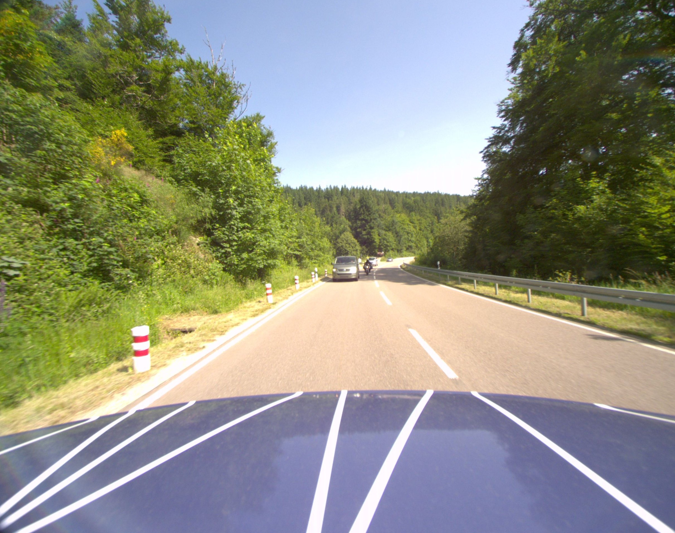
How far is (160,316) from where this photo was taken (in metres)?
7.47

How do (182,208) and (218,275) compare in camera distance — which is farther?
(218,275)

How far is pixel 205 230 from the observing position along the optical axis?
1198cm

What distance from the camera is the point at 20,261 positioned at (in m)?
5.81

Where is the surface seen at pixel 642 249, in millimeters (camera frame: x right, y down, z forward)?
(11787, -657, 9423)

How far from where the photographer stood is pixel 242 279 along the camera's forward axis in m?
13.2

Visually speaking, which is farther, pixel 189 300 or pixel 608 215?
pixel 608 215

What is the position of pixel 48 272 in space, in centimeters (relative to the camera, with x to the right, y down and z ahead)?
(-671, 13, 611)

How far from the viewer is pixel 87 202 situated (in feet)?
23.6

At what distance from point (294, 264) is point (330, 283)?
21.8 feet

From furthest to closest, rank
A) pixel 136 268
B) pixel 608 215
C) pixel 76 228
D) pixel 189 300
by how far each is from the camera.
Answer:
pixel 608 215
pixel 189 300
pixel 136 268
pixel 76 228

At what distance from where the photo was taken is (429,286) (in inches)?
589

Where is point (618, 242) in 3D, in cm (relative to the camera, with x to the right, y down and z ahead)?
(1131, -97, 984)

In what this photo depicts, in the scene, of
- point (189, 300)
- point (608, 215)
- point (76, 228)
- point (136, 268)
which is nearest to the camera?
point (76, 228)

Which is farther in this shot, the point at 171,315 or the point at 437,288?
the point at 437,288

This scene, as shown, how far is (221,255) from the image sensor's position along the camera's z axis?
12589 mm

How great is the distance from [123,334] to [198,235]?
7324 mm

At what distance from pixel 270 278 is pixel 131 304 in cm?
810

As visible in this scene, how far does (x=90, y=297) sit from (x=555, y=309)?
1293 centimetres

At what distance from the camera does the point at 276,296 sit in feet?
39.4

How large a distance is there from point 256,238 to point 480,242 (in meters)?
38.9

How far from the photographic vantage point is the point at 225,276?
468 inches

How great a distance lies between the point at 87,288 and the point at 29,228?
2.02 meters
